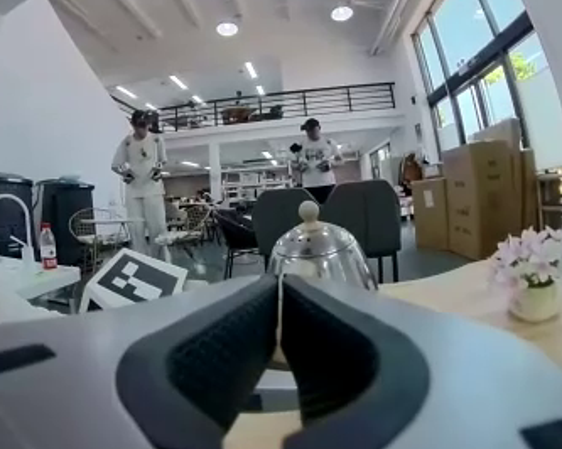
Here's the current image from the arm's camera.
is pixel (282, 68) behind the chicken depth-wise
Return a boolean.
Chicken not found.
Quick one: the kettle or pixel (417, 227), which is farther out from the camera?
Pixel (417, 227).
